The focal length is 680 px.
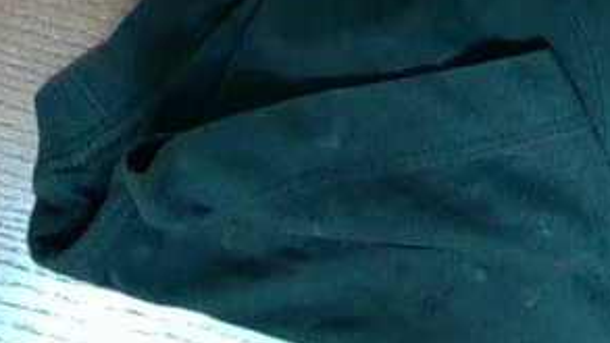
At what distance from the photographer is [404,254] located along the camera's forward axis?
0.654 feet

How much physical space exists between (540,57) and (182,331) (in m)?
0.14

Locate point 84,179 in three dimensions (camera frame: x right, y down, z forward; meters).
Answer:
(-0.063, 0.003, 0.196)

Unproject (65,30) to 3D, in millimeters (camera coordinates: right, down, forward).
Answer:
(-67, -40, 193)

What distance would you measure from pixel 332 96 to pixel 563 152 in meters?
0.07

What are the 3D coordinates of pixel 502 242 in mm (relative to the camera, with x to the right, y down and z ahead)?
(59, 21, 199)

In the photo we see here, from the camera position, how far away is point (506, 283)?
8.03 inches

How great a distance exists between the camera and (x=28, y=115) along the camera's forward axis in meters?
0.20

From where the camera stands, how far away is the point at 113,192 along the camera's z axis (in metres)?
0.19

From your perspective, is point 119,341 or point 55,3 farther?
point 119,341

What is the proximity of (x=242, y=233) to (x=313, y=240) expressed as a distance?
20 millimetres

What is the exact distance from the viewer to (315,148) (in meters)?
0.19

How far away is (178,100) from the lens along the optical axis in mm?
191

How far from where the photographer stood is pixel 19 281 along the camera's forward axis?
0.675 feet

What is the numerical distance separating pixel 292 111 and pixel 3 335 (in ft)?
0.37

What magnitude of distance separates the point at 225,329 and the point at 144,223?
0.05 m

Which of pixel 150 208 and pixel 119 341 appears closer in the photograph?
pixel 150 208

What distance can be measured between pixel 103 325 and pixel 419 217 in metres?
0.10

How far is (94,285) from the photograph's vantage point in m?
0.21

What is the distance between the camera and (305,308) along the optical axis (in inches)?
8.00

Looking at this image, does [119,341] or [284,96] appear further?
[119,341]
